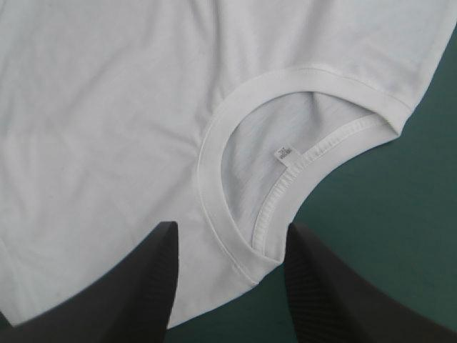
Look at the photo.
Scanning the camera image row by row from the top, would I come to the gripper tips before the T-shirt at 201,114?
No.
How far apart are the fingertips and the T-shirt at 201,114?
19.2 centimeters.
